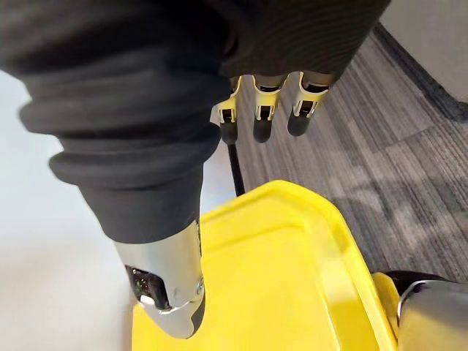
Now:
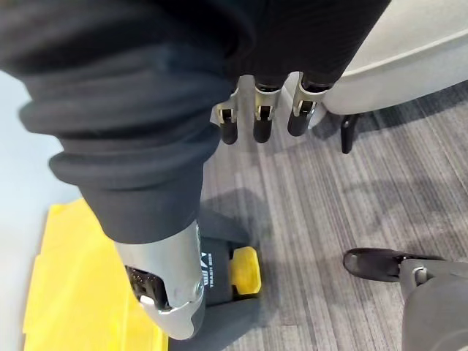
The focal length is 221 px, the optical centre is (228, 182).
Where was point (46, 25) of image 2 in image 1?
on the gripper
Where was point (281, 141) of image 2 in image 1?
[393, 130]
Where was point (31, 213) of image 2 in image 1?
[111, 248]
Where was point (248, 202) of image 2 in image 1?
[358, 213]
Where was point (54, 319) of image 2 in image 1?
out of view
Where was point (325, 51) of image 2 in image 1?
on the gripper
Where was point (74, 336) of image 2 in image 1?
out of view
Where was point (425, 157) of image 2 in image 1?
out of view
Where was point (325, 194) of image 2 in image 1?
out of view
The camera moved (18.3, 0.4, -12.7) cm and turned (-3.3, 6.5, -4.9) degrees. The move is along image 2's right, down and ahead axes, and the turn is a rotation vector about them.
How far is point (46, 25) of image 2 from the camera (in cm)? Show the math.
In image 1: it moves with the camera, so can't triangulate
Estimated depth: about 3.3 cm
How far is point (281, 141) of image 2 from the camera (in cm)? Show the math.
In image 1: (393, 130)
Lens distortion: small
Corrected for the turn = (393, 130) rotated by (3.3, -6.5, 4.9) degrees = (363, 133)
Shift in x = 363 - 281 = 82 px
Pixels from centre = 363 - 228 = 135 px
Depth = (focal length * move right - pixels from centre * move ahead) / shift = (221 * 18.3 - 135 * (-12.7)) / 82 = (4044.3 - (-1714.5)) / 82 = 5758.8 / 82 = 70.2 cm
